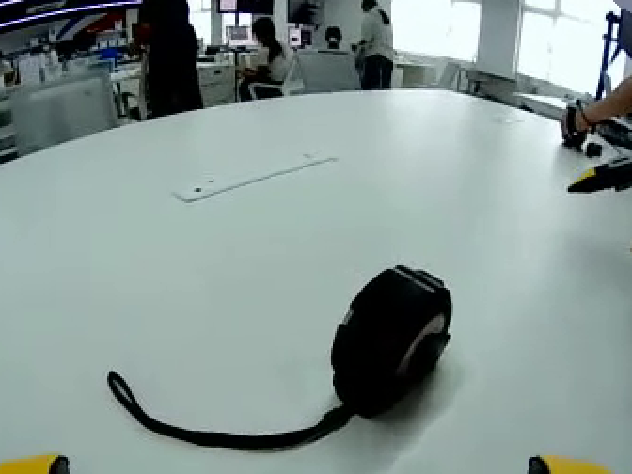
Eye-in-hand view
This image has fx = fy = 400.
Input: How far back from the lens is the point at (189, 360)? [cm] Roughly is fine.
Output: 27 centimetres
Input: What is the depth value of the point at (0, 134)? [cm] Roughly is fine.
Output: 203 centimetres
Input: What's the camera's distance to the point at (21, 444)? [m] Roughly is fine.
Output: 0.18 metres
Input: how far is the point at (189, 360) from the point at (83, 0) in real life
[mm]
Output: 7130 millimetres
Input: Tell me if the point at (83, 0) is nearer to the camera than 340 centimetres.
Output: No
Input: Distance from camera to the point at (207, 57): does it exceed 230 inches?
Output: No
